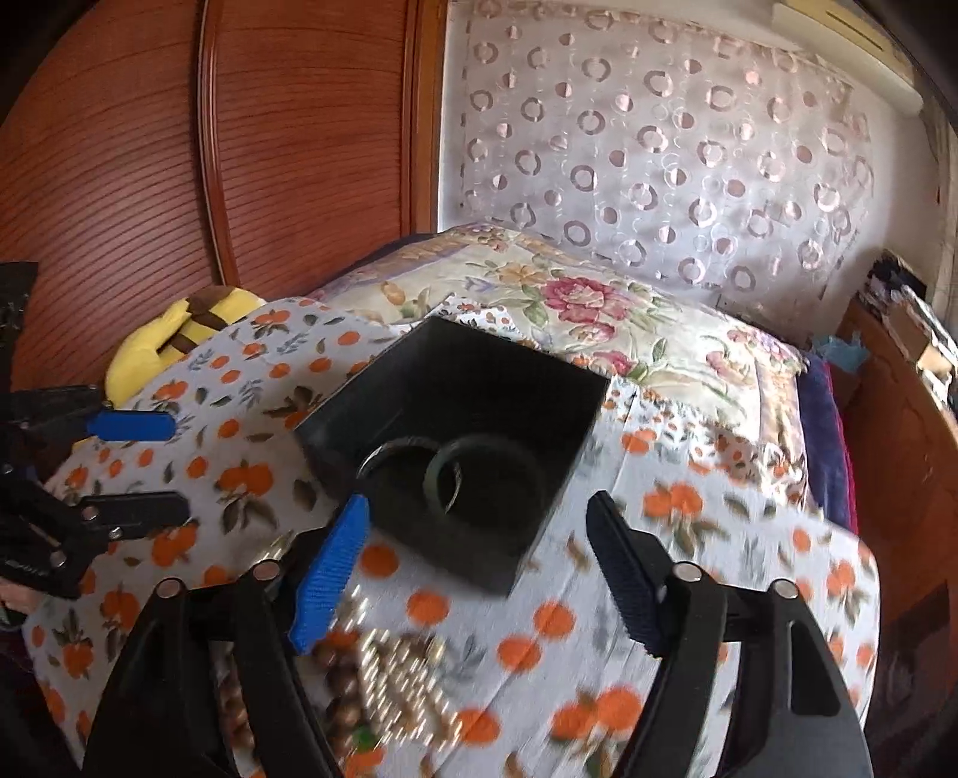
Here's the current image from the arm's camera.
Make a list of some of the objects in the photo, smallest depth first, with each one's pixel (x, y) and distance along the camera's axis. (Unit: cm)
silver bangle: [525, 461]; 21.7 cm
silver bangle: [388, 448]; 21.9 cm
black open box: [444, 380]; 26.1 cm
floral quilt: [582, 310]; 95.4 cm

